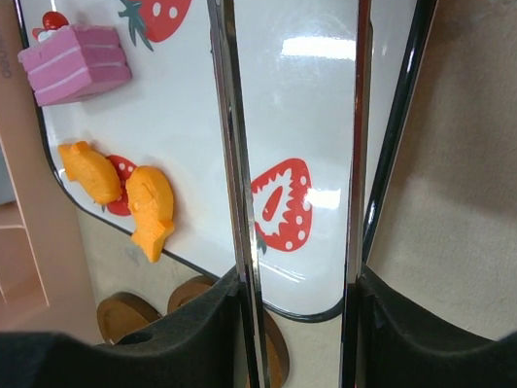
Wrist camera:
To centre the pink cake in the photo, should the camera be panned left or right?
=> left
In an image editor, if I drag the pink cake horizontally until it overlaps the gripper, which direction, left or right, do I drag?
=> right
